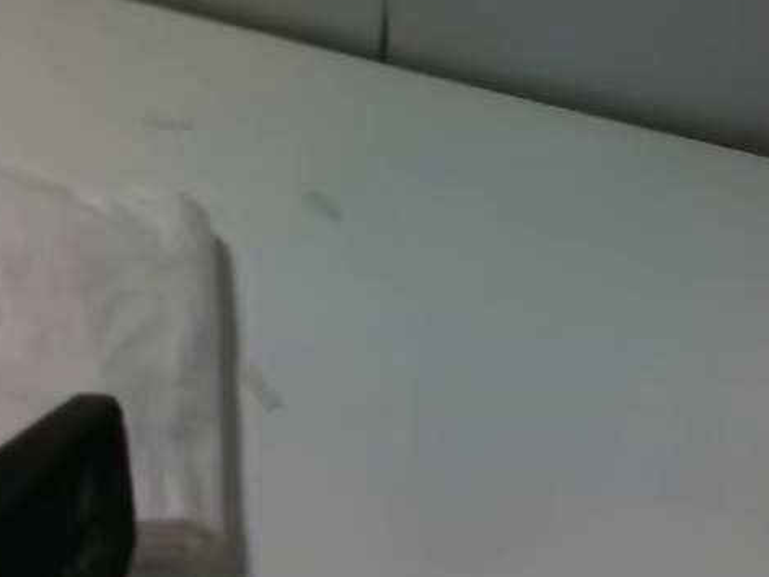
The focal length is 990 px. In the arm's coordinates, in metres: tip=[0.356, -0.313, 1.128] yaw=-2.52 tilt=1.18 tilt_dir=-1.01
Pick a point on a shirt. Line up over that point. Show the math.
Shirt: at (82, 339)
Where the gripper would land: below the image
Gap right in the image ≈ -0.143 m
Gap up in the image ≈ 0.252 m
Image right, in the arm's axes = (cos(yaw), sin(yaw)) = (cos(-2.52), sin(-2.52)) = (-0.813, -0.582)
Image up, in the arm's axes = (-sin(yaw), cos(yaw)) = (0.582, -0.813)
Move = gap right × image right + gap up × image up = -0.143 × (-0.813, -0.582) + 0.252 × (0.582, -0.813) = (0.263, -0.122) m
Target = tip + move = (0.356, -0.313) + (0.263, -0.122) = (0.619, -0.435) m
Distance to move = √(0.263² + (-0.122)²) = 0.290 m
Lined up before moving (within 0.02 m)? 0.290 ≥ 0.02, so no
